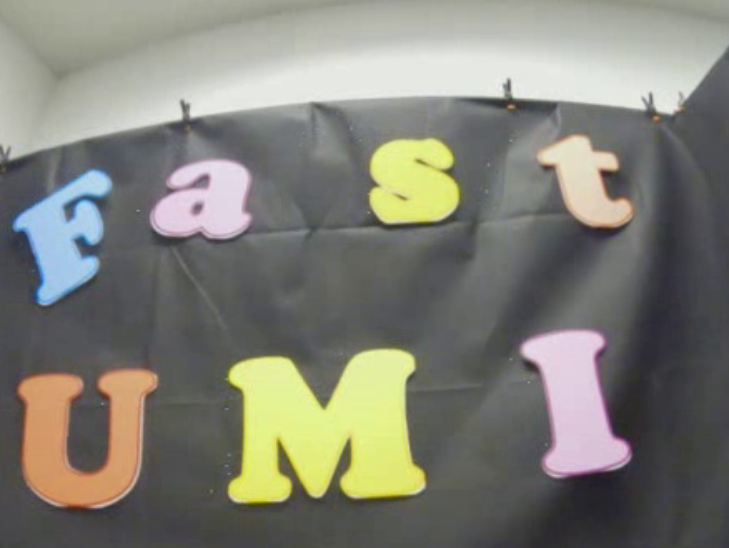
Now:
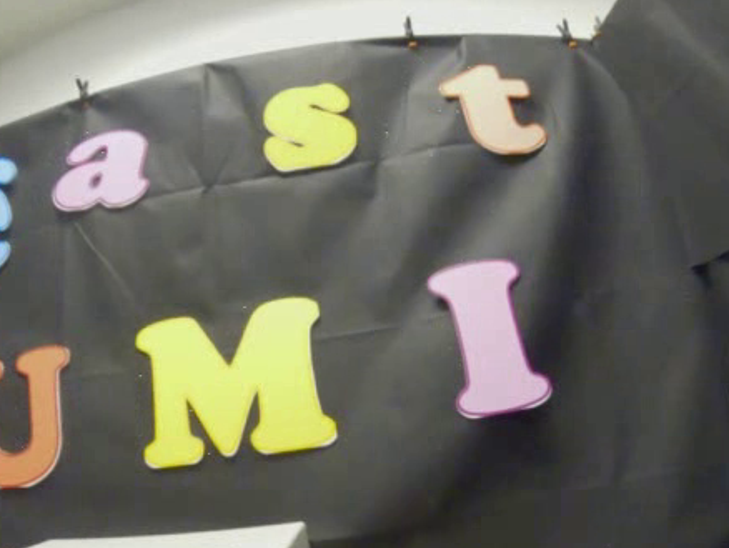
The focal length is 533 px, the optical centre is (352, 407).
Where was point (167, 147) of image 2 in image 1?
[271, 184]
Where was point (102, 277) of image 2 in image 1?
[197, 306]
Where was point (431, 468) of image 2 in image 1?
[513, 522]
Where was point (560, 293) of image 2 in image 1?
[639, 365]
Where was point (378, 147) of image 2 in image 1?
[478, 208]
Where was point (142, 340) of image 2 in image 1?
[235, 375]
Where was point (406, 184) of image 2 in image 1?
[503, 247]
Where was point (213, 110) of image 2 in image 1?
[319, 152]
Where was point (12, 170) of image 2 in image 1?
[106, 184]
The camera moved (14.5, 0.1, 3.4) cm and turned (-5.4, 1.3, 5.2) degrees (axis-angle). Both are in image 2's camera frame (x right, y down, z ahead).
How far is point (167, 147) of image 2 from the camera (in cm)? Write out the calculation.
Match in image 1: (271, 184)
Lens distortion: too large to triangulate
Estimated depth ~ 99.0 cm
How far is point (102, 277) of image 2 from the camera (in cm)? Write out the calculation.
Match in image 1: (197, 306)
Lens distortion: too large to triangulate
Estimated depth ~ 96.6 cm
